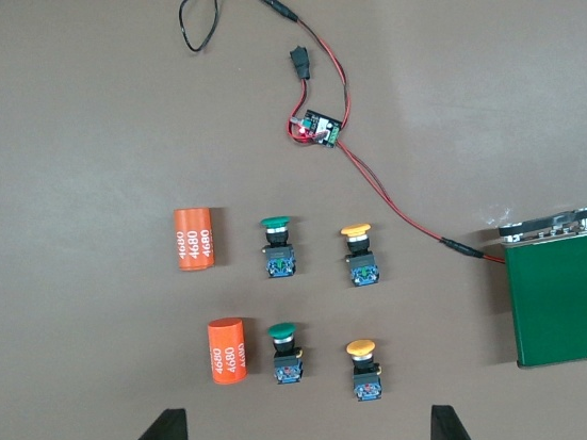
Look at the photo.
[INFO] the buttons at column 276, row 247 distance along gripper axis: 39 cm
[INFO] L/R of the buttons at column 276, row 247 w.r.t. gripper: left
